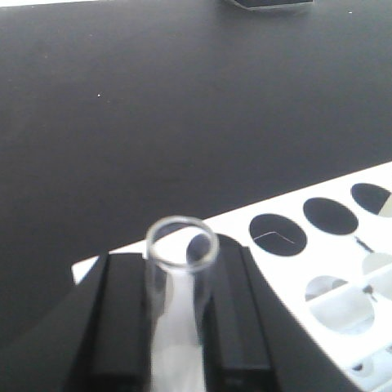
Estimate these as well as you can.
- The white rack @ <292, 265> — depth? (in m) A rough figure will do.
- 0.17 metres
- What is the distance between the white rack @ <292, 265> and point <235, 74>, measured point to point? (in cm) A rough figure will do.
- 38 centimetres
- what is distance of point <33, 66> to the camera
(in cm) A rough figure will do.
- 46 centimetres
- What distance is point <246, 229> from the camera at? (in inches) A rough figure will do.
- 7 inches
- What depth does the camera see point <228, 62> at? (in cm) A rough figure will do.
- 53 centimetres
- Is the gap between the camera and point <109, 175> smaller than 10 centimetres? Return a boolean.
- false
